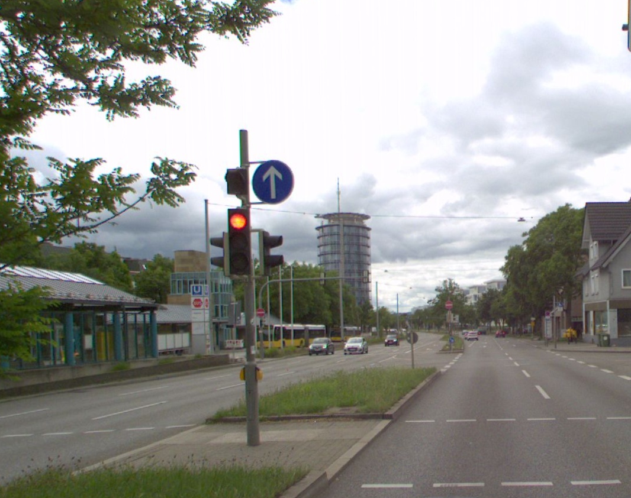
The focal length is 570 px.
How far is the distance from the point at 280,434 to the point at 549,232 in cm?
5516

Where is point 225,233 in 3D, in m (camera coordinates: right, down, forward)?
(-1.08, -0.17, 8.44)

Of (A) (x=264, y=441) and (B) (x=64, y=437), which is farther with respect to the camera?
(B) (x=64, y=437)

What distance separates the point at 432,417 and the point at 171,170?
7.07m

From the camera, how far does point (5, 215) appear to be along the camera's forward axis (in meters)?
4.58

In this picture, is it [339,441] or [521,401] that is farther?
[521,401]

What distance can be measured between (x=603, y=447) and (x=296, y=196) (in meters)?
5.23

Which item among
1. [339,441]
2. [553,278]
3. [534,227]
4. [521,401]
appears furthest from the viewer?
[534,227]

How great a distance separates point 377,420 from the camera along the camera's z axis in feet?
31.2

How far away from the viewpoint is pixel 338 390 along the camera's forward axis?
12327mm

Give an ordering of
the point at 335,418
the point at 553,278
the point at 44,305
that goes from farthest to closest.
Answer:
the point at 553,278
the point at 335,418
the point at 44,305

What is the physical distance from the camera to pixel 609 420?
27.2ft

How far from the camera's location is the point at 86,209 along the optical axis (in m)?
4.17

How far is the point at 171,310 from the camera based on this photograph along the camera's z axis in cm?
6330

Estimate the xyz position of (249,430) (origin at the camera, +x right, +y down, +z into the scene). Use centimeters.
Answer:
(-98, 285, 950)

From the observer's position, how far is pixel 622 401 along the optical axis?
409 inches

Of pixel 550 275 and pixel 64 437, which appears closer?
pixel 64 437

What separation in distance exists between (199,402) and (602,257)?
35059 mm

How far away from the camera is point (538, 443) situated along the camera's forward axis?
697 cm

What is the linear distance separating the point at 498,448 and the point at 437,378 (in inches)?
416

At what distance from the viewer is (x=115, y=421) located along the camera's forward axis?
1239cm

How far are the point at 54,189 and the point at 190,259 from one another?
229 feet

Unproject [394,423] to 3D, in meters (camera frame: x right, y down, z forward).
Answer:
(1.29, 2.84, 9.32)
